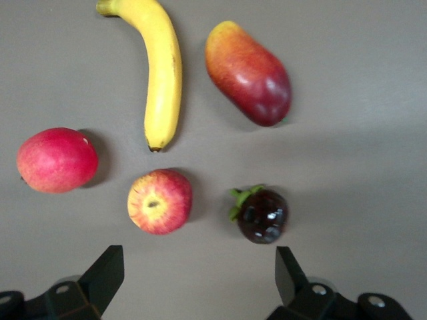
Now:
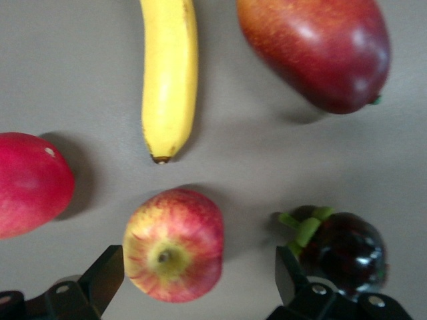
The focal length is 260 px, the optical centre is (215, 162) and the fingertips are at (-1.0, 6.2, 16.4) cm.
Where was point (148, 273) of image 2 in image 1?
[142, 213]
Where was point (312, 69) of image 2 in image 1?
[243, 100]
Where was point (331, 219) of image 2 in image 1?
[257, 191]
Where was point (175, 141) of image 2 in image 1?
[163, 137]
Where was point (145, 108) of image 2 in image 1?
[146, 116]
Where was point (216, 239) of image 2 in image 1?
[183, 196]
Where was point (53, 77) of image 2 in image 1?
[88, 92]
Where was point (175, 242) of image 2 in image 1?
[158, 196]
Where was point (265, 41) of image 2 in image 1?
[218, 81]
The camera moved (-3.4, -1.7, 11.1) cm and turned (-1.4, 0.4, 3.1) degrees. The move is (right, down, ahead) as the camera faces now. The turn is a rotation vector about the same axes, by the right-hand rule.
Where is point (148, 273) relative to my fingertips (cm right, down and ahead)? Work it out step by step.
Same point in image 1: (142, 213)
Lens distortion: small
Corrected for the turn = (142, 213) rotated by (1.4, -0.4, -3.1) degrees = (143, 210)
Disparity in y = 210 - 273 = -63 px
Pixels from centre = 210 - 162 = 48 px
Depth = (focal length · move down - pixels from centre · move ahead) / disparity = (260 · (-1.7) - 48 · 11.1) / (-63) = (-442 - 532.8) / (-63) = -974.8 / (-63) = 15.5 cm
Right of the camera = (x - centre x) · depth / focal length = (148 - 215) · 15.5 / 260 = -4.0 cm
Down from the camera = (y - centre y) · depth / focal length = (273 - 162) · 15.5 / 260 = 6.6 cm
From the fingertips = (right, down, depth) - fingertips = (-4.0, 6.6, 15.5) - (-1.0, 6.2, 16.4) = (-3.0, 0.4, -0.9) cm
Would the fingertips close on that exact spot? maybe
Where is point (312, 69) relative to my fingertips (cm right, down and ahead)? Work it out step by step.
Same point in image 1: (243, 100)
Lens distortion: small
Corrected for the turn = (243, 100) rotated by (1.4, -0.4, -3.1) degrees = (238, 92)
Disparity in x = 238 - 312 = -74 px
Pixels from centre = 238 - 215 = 23 px
Depth = (focal length · move right - pixels from centre · move ahead) / disparity = (260 · (-3.4) - 23 · 11.1) / (-74) = (-884 - 255.3) / (-74) = -1139.3 / (-74) = 15.4 cm
Right of the camera = (x - centre x) · depth / focal length = (312 - 215) · 15.4 / 260 = 5.7 cm
Down from the camera = (y - centre y) · depth / focal length = (69 - 162) · 15.4 / 260 = -5.5 cm
From the fingertips = (right, down, depth) - fingertips = (5.7, -5.5, 15.4) - (-1.0, 6.2, 16.4) = (6.7, -11.7, -1.0) cm
Would the fingertips close on that exact spot? no
